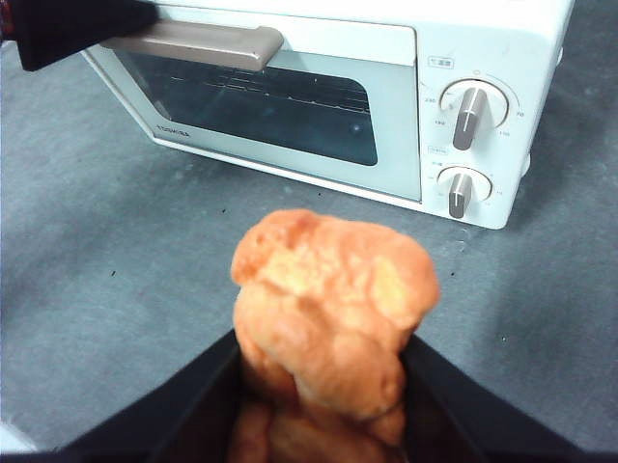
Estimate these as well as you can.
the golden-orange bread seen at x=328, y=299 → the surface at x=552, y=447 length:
2.0 inches
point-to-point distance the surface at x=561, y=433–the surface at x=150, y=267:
14.5 inches
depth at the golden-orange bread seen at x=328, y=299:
4.0 inches
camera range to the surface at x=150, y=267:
17.0 inches
